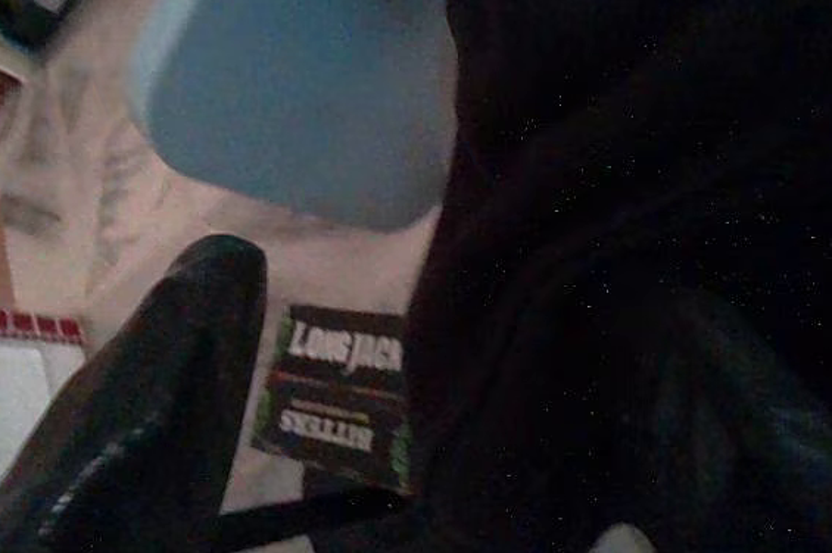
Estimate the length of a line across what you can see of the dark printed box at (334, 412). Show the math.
Physical size ≈ 19.2 cm
Endpoints: (328, 470), (346, 311)
Size in pixels = √((346 − 328)² + (470 − 311)²) = 160 px
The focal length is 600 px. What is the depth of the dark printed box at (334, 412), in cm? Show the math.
Depth = focal length × physical size / size in pixels = 600 × 19.2 / 160 = 72.0 cm
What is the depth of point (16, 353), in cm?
115.7
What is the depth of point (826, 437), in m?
0.063
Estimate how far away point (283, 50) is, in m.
0.238
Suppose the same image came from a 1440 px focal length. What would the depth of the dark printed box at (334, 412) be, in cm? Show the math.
Depth = focal length × physical size / size in pixels = 1440 × 19.2 / 160 = 172.8 cm
